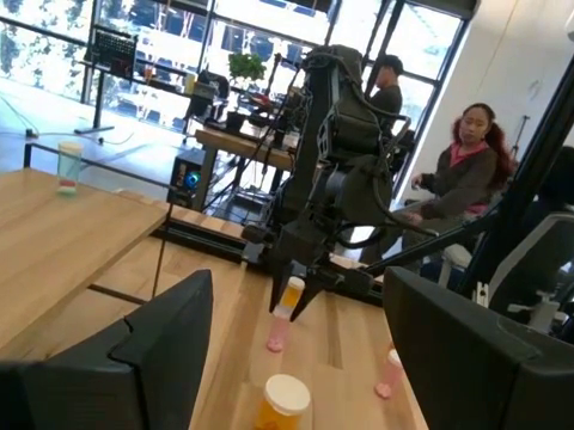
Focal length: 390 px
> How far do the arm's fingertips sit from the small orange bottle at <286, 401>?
Something like 30.3 cm.
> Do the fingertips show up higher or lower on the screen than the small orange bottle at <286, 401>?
In the image, the fingertips appear higher than the small orange bottle at <286, 401>.
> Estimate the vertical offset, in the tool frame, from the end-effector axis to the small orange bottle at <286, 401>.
You'd move 23.5 cm down.
